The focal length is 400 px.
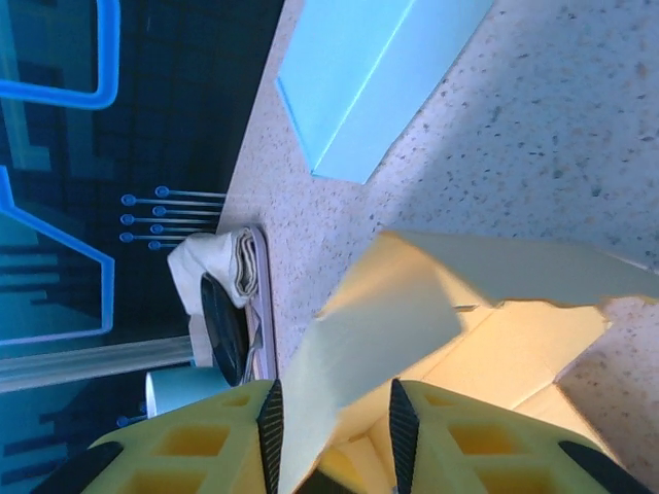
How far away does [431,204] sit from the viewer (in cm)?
22.9

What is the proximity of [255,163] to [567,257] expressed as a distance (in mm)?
382

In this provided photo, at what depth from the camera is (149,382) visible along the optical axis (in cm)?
51.5

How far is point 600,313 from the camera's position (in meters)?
0.15

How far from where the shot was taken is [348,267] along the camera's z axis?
30.5 centimetres

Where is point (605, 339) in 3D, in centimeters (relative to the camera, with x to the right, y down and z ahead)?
(10.5, 3.4, 15.3)

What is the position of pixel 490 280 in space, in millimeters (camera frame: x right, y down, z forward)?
(39, 7, 98)

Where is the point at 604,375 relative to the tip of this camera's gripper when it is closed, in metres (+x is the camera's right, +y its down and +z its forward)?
(0.104, 0.013, 0.061)

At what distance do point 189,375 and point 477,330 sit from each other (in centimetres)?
43.9

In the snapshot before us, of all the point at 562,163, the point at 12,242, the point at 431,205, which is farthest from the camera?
the point at 12,242

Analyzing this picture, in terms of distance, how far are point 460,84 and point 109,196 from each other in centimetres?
45.8

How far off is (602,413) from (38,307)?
73.3 centimetres

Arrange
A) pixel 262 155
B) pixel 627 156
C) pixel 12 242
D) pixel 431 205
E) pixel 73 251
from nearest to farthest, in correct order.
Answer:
pixel 627 156 → pixel 431 205 → pixel 262 155 → pixel 12 242 → pixel 73 251

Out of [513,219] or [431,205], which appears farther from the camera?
[431,205]

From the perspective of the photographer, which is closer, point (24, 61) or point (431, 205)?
point (431, 205)

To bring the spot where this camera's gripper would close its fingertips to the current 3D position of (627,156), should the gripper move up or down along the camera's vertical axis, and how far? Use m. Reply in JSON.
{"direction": "up", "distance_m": 0.069}

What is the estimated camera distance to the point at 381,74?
0.679 ft

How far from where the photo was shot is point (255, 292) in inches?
17.02

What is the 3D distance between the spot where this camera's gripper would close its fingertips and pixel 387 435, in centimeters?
18.5

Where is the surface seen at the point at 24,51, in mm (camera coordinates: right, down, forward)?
(-273, -178, 356)

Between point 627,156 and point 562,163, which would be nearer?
point 627,156

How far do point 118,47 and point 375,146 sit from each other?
29.1 centimetres

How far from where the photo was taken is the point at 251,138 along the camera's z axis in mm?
475

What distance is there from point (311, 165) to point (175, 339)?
0.70 m

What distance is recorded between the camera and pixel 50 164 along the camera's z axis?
0.45 m

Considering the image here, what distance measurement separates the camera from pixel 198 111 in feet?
1.50

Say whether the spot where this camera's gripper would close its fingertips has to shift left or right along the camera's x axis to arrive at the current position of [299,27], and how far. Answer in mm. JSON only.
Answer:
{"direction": "left", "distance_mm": 23}
